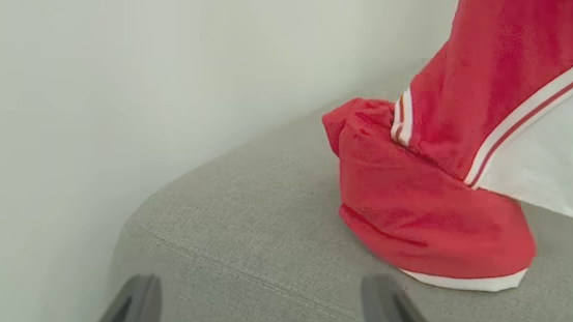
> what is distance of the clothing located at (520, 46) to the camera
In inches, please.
Somewhere near 14.6in.
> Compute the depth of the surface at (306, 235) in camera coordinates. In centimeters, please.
The depth is 47.5cm.
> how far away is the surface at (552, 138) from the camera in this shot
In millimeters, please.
The camera is 377mm from the surface at (552, 138).
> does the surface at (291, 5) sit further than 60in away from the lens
No.
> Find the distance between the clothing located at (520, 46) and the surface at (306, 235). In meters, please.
They're about 0.233m apart.
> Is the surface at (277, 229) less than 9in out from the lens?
No.
